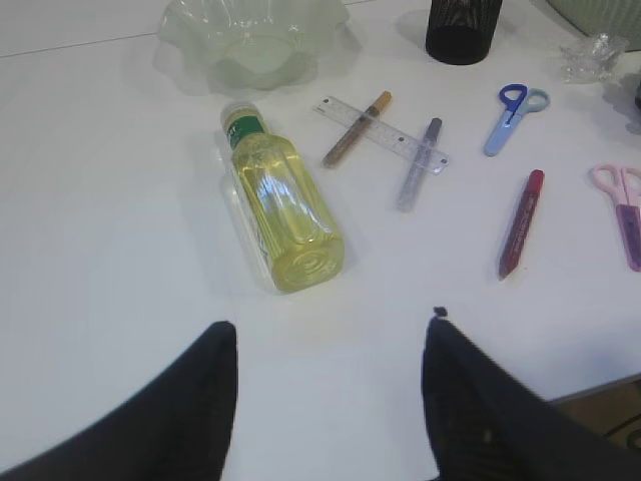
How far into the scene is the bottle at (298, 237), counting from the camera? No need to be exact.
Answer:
Around 37 cm
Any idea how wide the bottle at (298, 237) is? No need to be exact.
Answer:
Around 6 cm
